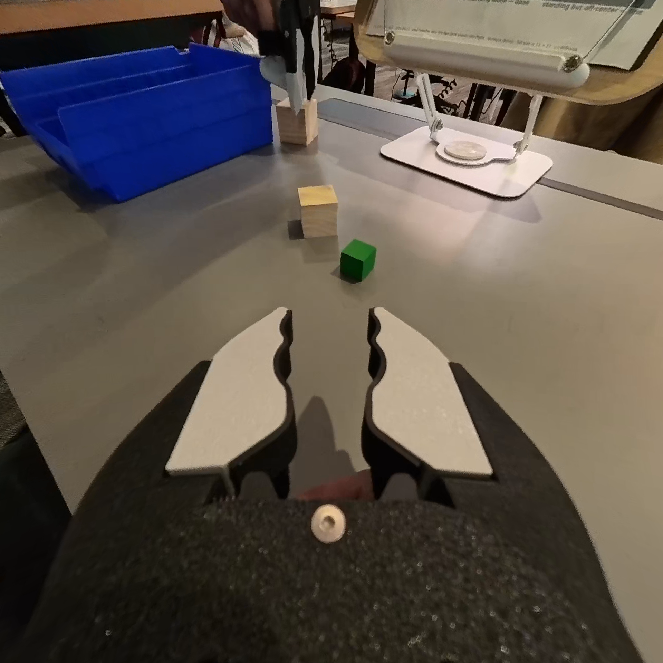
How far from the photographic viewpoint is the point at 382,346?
0.10 m

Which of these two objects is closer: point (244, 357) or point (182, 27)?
point (244, 357)

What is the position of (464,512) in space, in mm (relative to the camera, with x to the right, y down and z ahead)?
(26, 35, 55)

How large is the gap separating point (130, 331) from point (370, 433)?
248mm

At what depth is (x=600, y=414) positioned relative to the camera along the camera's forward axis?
0.629 feet

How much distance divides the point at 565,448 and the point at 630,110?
1.71 meters

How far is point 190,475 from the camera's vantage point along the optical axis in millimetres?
61

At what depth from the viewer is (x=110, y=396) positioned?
0.20m

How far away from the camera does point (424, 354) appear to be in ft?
0.31

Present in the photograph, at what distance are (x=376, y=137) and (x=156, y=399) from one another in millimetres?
532

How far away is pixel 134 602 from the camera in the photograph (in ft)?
0.13

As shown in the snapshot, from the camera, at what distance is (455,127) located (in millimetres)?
515

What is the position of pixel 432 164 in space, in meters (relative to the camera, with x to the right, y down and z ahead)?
(0.152, -0.251, 0.418)

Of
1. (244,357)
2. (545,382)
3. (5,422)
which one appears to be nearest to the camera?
(244,357)

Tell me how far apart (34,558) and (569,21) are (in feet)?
2.12

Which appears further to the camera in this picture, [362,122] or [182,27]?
[182,27]

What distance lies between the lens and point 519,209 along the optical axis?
350 millimetres

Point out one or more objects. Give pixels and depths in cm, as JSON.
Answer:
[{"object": "green cube", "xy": [357, 260], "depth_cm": 25.5}, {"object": "blue bin", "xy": [143, 118], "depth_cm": 32.5}]
